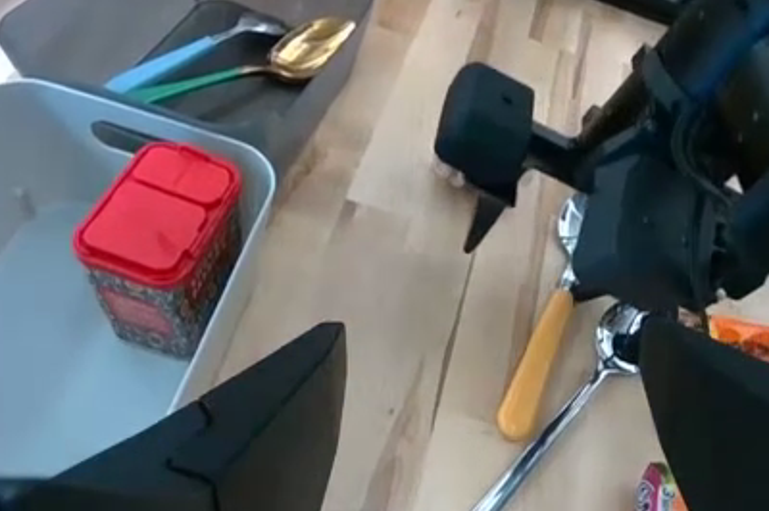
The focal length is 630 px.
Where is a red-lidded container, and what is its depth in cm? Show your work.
Pixel: (158, 237)
Edge pixels: (91, 212), (230, 274)
Size in pixels = sqrt((230 - 91)^2 + (274 - 212)^2) = 152 px
Real size ≈ 6.3 cm
Depth = focal length * real size / size in pixels = 630 * 6.3 / 152 = 26.1 cm
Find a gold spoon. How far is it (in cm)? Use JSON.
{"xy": [308, 47], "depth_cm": 42.4}
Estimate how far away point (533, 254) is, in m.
0.399
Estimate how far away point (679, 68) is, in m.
0.252
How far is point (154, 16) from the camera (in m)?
0.409
